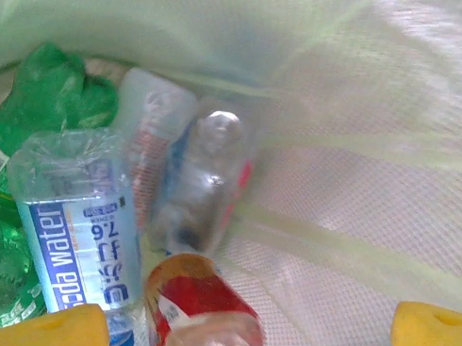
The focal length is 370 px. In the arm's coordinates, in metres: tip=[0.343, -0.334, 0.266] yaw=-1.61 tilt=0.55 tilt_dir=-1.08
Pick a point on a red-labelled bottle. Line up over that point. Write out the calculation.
Red-labelled bottle: pixel (205, 331)
Where the gripper would land: (138, 208)
Gap right in the picture: about 0.017 m
Gap up in the picture: about -0.054 m
Picture right, in the arm's axes = (cos(yaw), sin(yaw)) = (cos(-1.61), sin(-1.61)) = (-0.039, -0.999)
Picture up, in the arm's axes = (-sin(yaw), cos(yaw)) = (0.999, -0.039)
Move = gap right * picture right + gap up * picture up = 0.017 * (-0.039, -0.999) + (-0.054) * (0.999, -0.039) = (-0.055, -0.015) m
New position = tip + move = (0.343, -0.334) + (-0.055, -0.015) = (0.288, -0.349) m
Distance to move = sqrt((-0.055)^2 + (-0.015)^2) = 0.057 m
Lined up before the move (within 0.02 m)? 0.057 >= 0.02, so no
